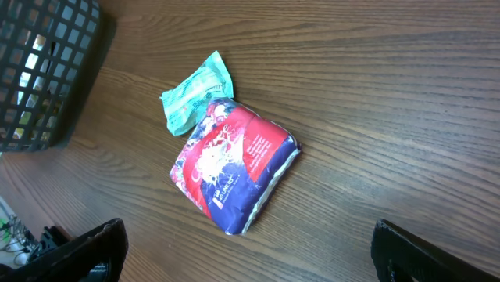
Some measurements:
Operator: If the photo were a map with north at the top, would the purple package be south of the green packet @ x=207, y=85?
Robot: yes
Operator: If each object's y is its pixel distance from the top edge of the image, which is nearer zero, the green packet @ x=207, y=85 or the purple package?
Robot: the green packet
